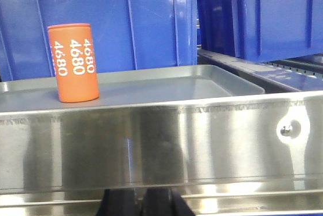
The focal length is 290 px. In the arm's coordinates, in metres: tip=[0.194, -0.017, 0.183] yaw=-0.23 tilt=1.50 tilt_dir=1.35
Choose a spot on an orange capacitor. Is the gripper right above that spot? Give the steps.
Orange capacitor: pixel (72, 61)
Spot straight below the gripper: (137, 201)
Offset right in the image ≈ -0.065 m
Offset up in the image ≈ 0.218 m
Image right, in the arm's axes = (cos(yaw), sin(yaw)) = (cos(-0.23), sin(-0.23)) = (0.974, -0.228)
Image up, in the arm's axes = (-sin(yaw), cos(yaw)) = (0.228, 0.974)
Move = offset right · image right + offset up · image up = -0.065 · (0.974, -0.228) + 0.218 · (0.228, 0.974) = (-0.014, 0.227) m
New position = tip + move = (0.194, -0.017) + (-0.014, 0.227) = (0.180, 0.210) m
Distance to move = √((-0.014)² + 0.227²) = 0.227 m
Lined up (within 0.02 m)? 0.227 ≥ 0.02, so no
